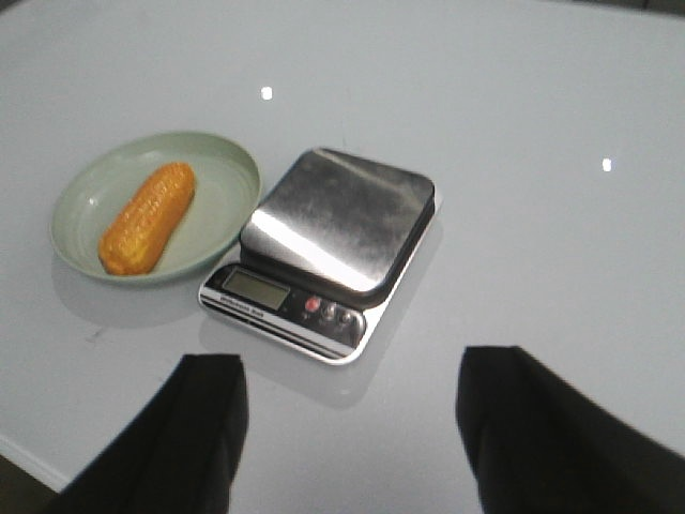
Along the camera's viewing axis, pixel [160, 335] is 43.0 centimeters out.
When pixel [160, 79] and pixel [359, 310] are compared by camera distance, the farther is pixel [160, 79].
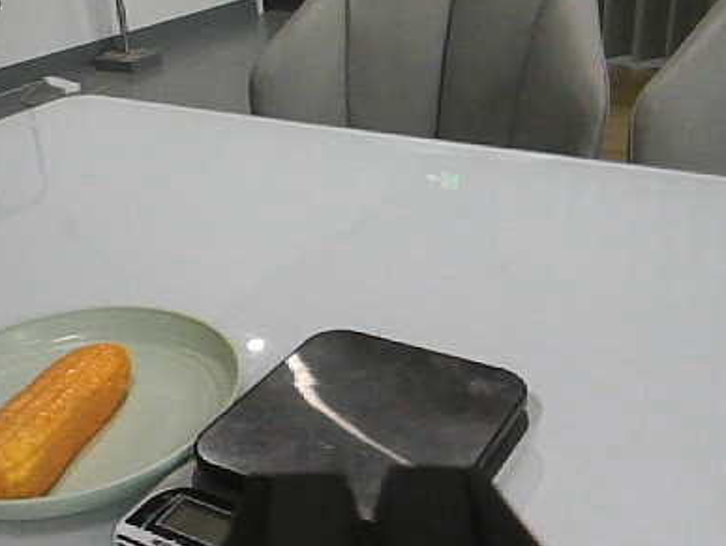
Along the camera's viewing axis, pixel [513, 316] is 64.4 centimeters out.
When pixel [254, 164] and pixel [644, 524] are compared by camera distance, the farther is pixel [254, 164].
